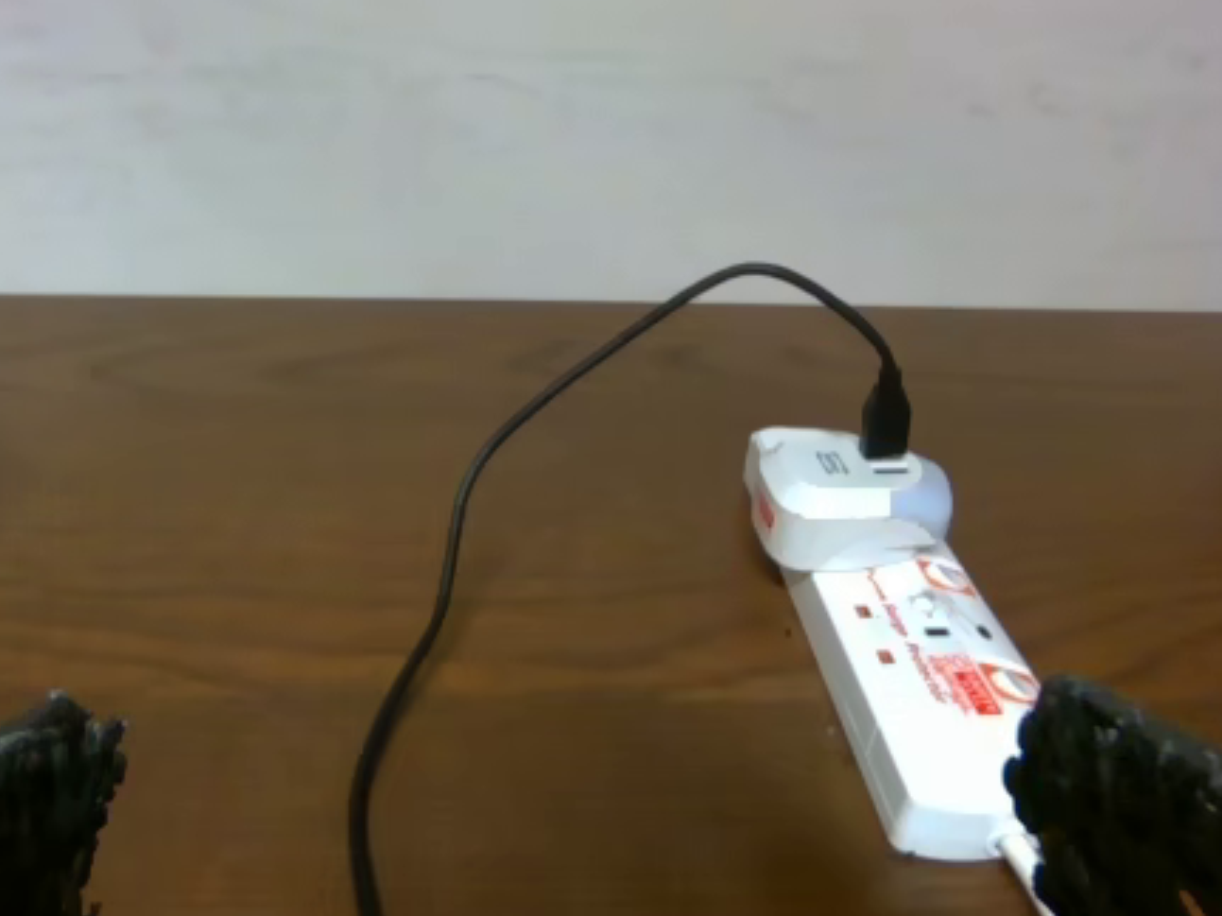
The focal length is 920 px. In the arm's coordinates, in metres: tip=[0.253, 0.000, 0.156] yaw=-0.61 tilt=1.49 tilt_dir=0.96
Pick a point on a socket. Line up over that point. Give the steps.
Socket: pixel (928, 690)
Spot straight below the gripper: below the image
Gap right in the image ≈ 0.125 m
Gap up in the image ≈ 0.151 m
Image right, in the arm's axes = (cos(yaw), sin(yaw)) = (cos(-0.61), sin(-0.61)) = (0.820, -0.573)
Image up, in the arm's axes = (-sin(yaw), cos(yaw)) = (0.573, 0.820)
Move = gap right × image right + gap up × image up = 0.125 × (0.820, -0.573) + 0.151 × (0.573, 0.820) = (0.189, 0.052) m
Goal = tip + move = (0.253, 0.000) + (0.189, 0.052) = (0.442, 0.052) m
Length of the move = √(0.189² + 0.052²) = 0.196 m
Lined up to begin with (within 0.02 m)? 0.196 ≥ 0.02, so no
